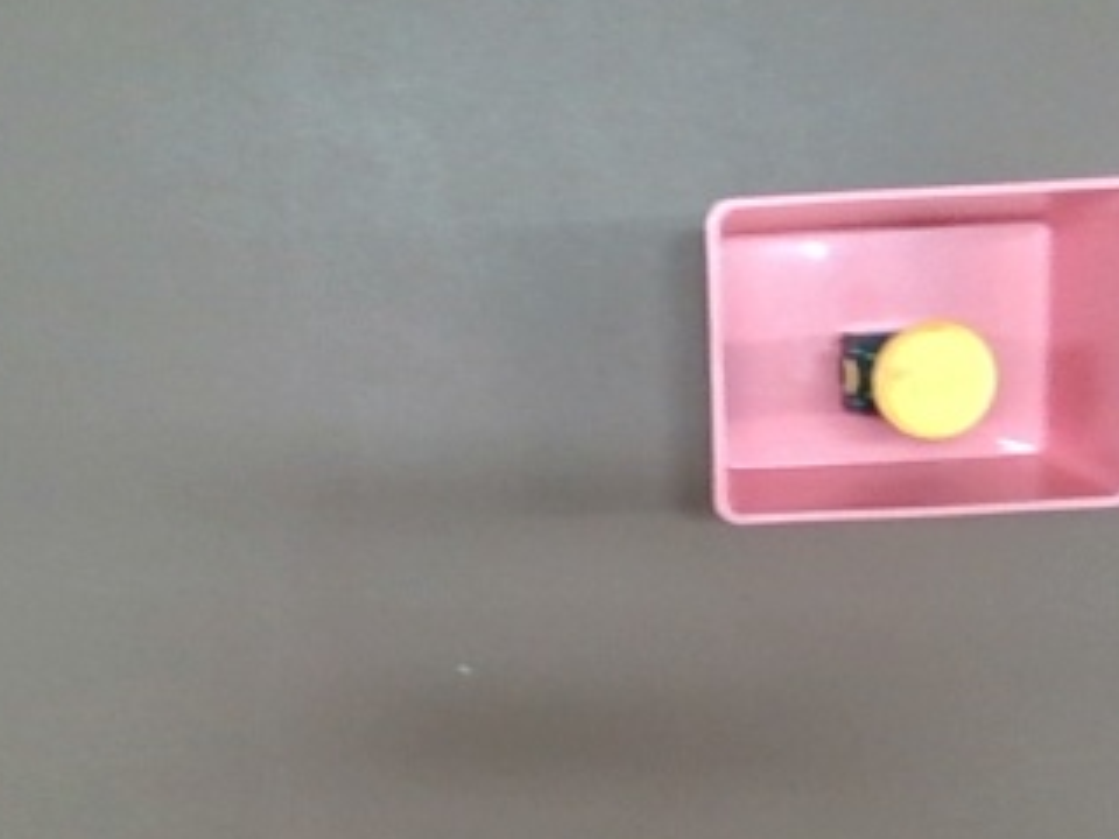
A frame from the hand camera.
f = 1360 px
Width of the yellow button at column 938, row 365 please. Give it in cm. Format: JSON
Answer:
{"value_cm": 3.9}
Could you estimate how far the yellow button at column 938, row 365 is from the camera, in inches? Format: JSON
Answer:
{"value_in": 17.3}
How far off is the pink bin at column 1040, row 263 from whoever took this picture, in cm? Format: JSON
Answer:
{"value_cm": 51.2}
